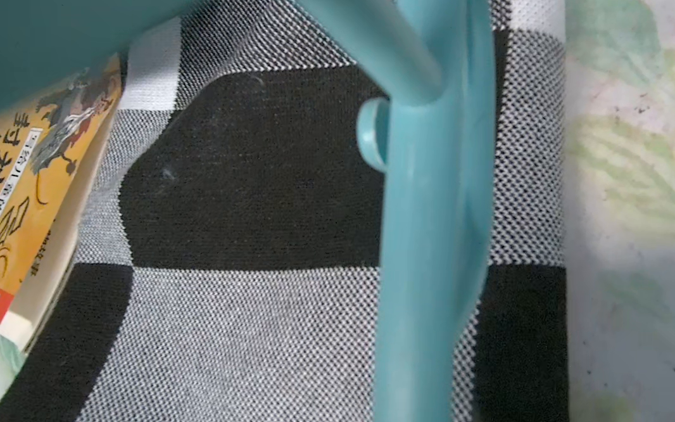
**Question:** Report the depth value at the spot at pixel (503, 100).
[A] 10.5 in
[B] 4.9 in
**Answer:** B

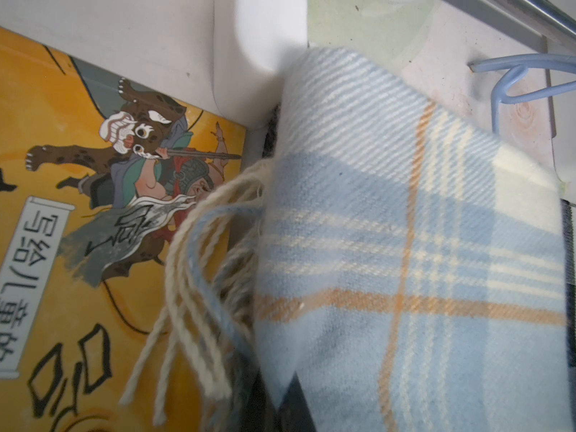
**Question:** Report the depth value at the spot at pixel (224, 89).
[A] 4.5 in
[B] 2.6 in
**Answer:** A

